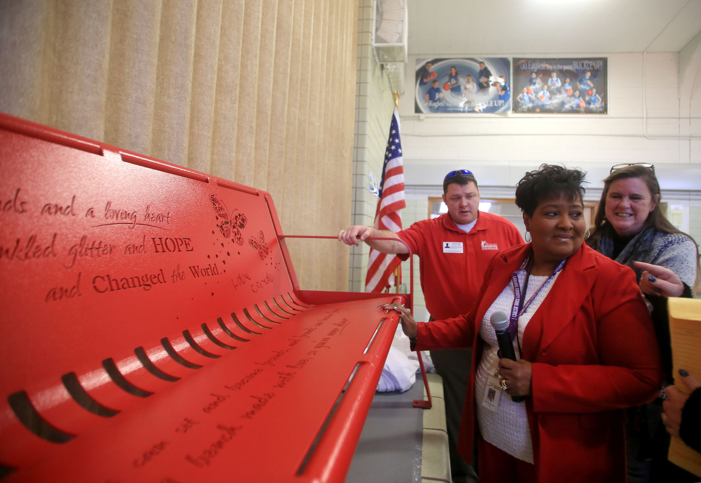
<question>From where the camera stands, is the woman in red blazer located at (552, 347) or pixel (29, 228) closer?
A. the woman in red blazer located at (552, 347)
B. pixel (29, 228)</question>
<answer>B</answer>
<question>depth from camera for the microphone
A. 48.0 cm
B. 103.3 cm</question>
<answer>B</answer>
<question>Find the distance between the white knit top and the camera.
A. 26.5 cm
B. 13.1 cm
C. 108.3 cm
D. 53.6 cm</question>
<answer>C</answer>
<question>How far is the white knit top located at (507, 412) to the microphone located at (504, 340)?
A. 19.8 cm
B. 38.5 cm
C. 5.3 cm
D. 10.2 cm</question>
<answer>A</answer>
